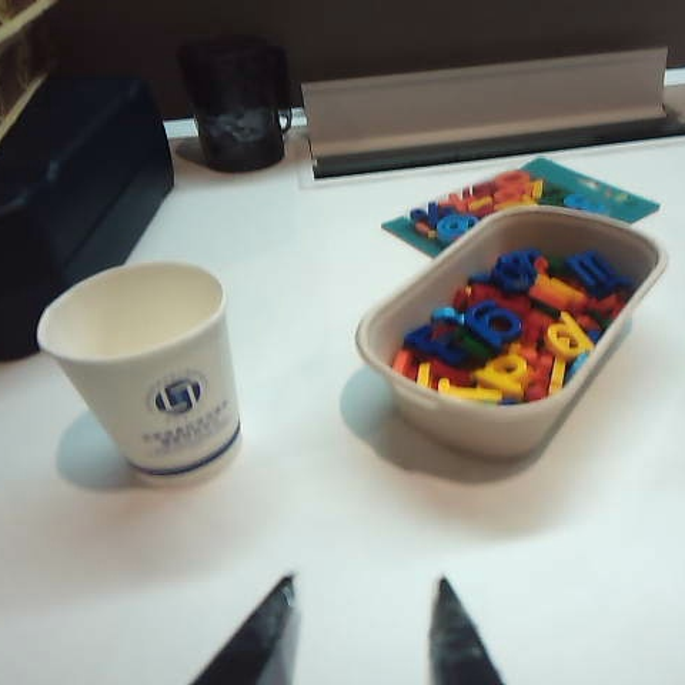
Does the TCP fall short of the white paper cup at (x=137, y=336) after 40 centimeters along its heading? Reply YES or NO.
NO
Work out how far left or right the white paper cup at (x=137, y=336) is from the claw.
13.0 centimeters left
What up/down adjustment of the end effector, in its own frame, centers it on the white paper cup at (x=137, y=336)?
6.7 centimeters down
